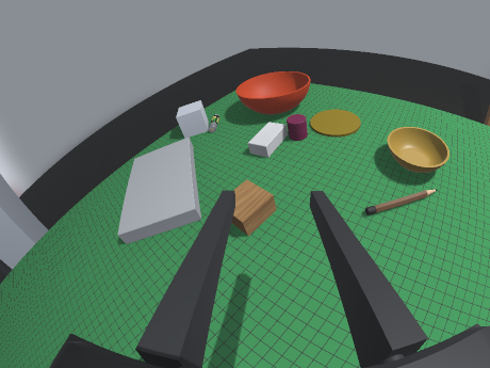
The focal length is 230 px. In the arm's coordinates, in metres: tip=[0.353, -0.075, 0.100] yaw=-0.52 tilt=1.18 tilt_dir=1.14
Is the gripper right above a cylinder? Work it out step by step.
Cylinder: pixel (297, 127)
Spot straight below the gripper: (290, 269)
Gap right in the picture: about 0.029 m
Gap up in the picture: about 0.203 m
Picture right, in the arm's axes = (cos(yaw), sin(yaw)) = (cos(-0.52), sin(-0.52)) = (0.868, -0.497)
Picture up, in the arm's axes = (-sin(yaw), cos(yaw)) = (0.497, 0.868)
Move = gap right * picture right + gap up * picture up = 0.029 * (0.868, -0.497) + 0.203 * (0.497, 0.868) = (0.126, 0.162) m
Target = tip + move = (0.353, -0.075) + (0.126, 0.162) = (0.479, 0.087) m
Distance to move = sqrt(0.126^2 + 0.162^2) = 0.205 m
Lined up (within 0.02 m)? 0.205 >= 0.02, so no
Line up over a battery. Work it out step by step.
Battery: pixel (214, 123)
Spot straight below the gripper: (290, 269)
Gap right in the picture: about -0.121 m
Gap up in the picture: about 0.288 m
Picture right, in the arm's axes = (cos(yaw), sin(yaw)) = (cos(-0.52), sin(-0.52)) = (0.868, -0.497)
Picture up, in the arm's axes = (-sin(yaw), cos(yaw)) = (0.497, 0.868)
Move = gap right * picture right + gap up * picture up = -0.121 * (0.868, -0.497) + 0.288 * (0.497, 0.868) = (0.038, 0.310) m
Target = tip + move = (0.353, -0.075) + (0.038, 0.310) = (0.391, 0.235) m
Distance to move = sqrt(0.038^2 + 0.310^2) = 0.312 m
Lined up already (within 0.02 m)? 0.312 >= 0.02, so no
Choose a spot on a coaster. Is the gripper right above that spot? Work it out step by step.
Coaster: pixel (336, 123)
Spot straight below the gripper: (290, 269)
Gap right in the picture: about 0.096 m
Gap up in the picture: about 0.235 m
Picture right, in the arm's axes = (cos(yaw), sin(yaw)) = (cos(-0.52), sin(-0.52)) = (0.868, -0.497)
Picture up, in the arm's axes = (-sin(yaw), cos(yaw)) = (0.497, 0.868)
Move = gap right * picture right + gap up * picture up = 0.096 * (0.868, -0.497) + 0.235 * (0.497, 0.868) = (0.200, 0.156) m
Target = tip + move = (0.353, -0.075) + (0.200, 0.156) = (0.553, 0.081) m
Distance to move = sqrt(0.200^2 + 0.156^2) = 0.254 m
Lined up (within 0.02 m)? 0.254 >= 0.02, so no
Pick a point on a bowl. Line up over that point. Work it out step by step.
Bowl: pixel (418, 149)
Spot straight below the gripper: (290, 269)
Gap right in the picture: about 0.199 m
Gap up in the picture: about 0.138 m
Picture right, in the arm's axes = (cos(yaw), sin(yaw)) = (cos(-0.52), sin(-0.52)) = (0.868, -0.497)
Picture up, in the arm's axes = (-sin(yaw), cos(yaw)) = (0.497, 0.868)
Move = gap right * picture right + gap up * picture up = 0.199 * (0.868, -0.497) + 0.138 * (0.497, 0.868) = (0.241, 0.021) m
Target = tip + move = (0.353, -0.075) + (0.241, 0.021) = (0.594, -0.054) m
Distance to move = sqrt(0.241^2 + 0.021^2) = 0.242 m
Lined up already (within 0.02 m)? 0.242 >= 0.02, so no
